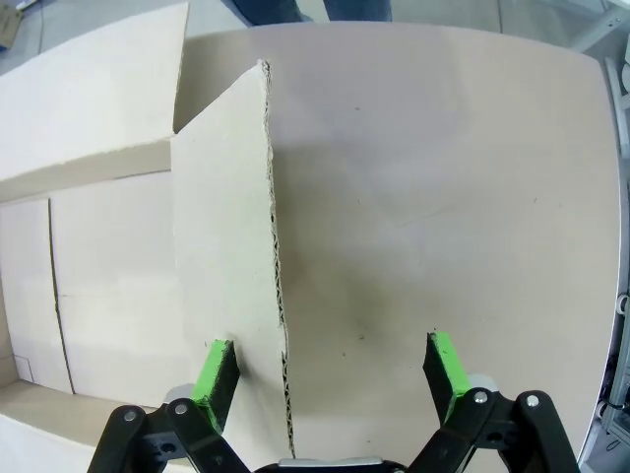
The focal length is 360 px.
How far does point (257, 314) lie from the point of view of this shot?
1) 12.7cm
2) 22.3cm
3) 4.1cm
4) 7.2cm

1

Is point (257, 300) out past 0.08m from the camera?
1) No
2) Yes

2

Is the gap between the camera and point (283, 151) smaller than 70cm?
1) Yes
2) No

1

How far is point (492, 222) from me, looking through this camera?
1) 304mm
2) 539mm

1

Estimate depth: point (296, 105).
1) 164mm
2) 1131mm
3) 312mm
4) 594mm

3

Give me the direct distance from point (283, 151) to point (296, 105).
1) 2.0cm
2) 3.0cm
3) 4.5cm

3

